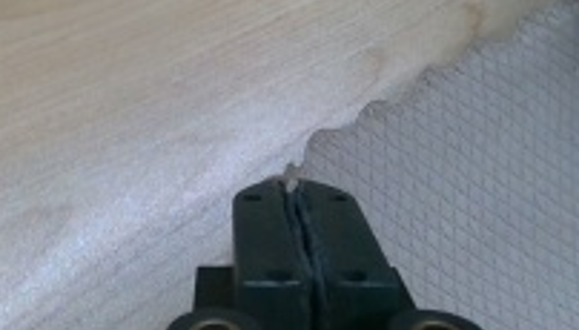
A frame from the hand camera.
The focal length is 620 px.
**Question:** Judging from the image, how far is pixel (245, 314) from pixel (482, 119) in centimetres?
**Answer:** 7.4 centimeters

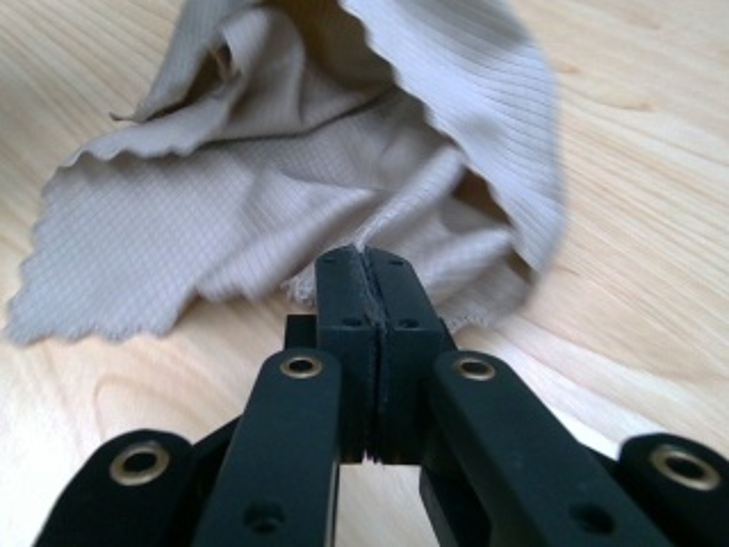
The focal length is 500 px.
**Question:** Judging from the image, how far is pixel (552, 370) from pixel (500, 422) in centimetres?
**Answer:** 9.7 centimeters

